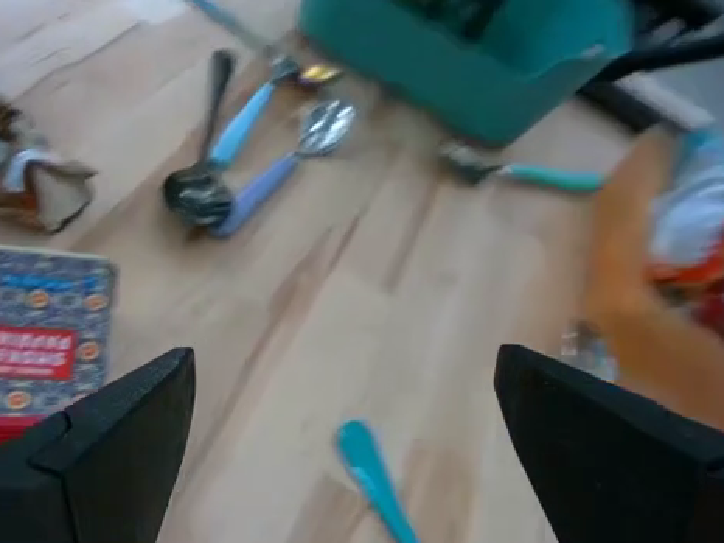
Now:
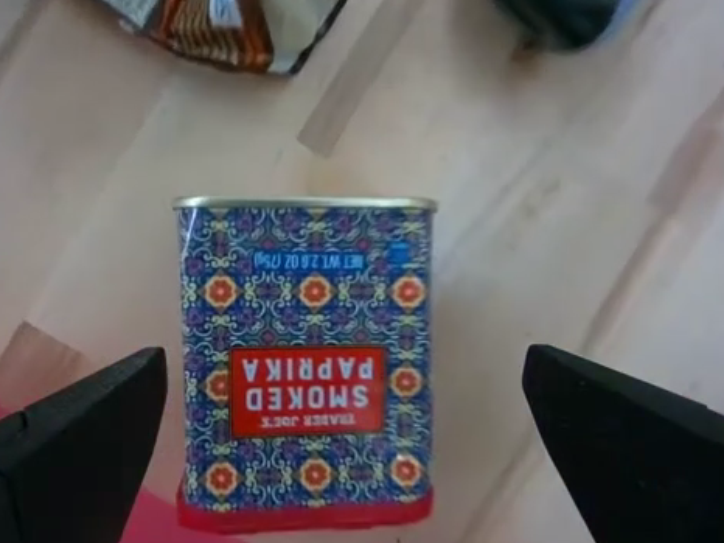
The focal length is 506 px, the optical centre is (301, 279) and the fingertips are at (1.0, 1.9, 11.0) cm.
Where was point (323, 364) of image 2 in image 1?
[37, 338]
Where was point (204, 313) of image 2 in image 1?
out of view
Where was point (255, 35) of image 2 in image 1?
[33, 201]
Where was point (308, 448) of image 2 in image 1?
[16, 385]
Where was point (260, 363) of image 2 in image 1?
out of view
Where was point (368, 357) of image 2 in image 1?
[68, 336]
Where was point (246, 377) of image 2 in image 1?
out of view
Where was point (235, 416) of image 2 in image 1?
out of view
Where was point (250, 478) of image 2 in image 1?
out of view
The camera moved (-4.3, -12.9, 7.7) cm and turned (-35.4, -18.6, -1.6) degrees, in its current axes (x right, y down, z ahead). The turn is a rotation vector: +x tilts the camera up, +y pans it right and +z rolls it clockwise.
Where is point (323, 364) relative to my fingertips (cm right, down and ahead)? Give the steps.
In image 1: (37, 338)
Lens distortion: small
With the camera's turn undone = (37, 338) rotated by (35.4, 18.6, 1.6) degrees = (209, 5)
Disparity in y = 5 - 364 = -359 px
Pixels from centre = 5 - 279 = -274 px
Depth = (focal length * move down - pixels from centre * move ahead) / disparity = (506 * (-12.9) - (-274) * 7.7) / (-359) = (-6527.4 - (-2109.8)) / (-359) = -4417.6 / (-359) = 12.3 cm
Right of the camera = (x - centre x) * depth / focal length = (323 - 301) * 12.3 / 506 = 0.5 cm
Down from the camera = (y - centre y) * depth / focal length = (364 - 279) * 12.3 / 506 = 2.1 cm
From the fingertips = (right, down, depth) - fingertips = (0.5, 2.1, 12.3) - (1.0, 1.9, 11.0) = (-0.5, 0.2, 1.3) cm
Between the fingers? maybe
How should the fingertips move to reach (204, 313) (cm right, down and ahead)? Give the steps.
In image 1: out of view, so can't triangulate
Depth: about 11.9 cm
Right of the camera = (x - centre x) * depth / focal length = (204 - 301) * 11.9 / 506 = -2.3 cm
Down from the camera = (y - centre y) * depth / focal length = (313 - 279) * 11.9 / 506 = 0.8 cm
From the fingertips = (right, down, depth) - fingertips = (-2.3, 0.8, 11.9) - (1.0, 1.9, 11.0) = (-3.3, -1.1, 0.9) cm
Between the fingers? maybe
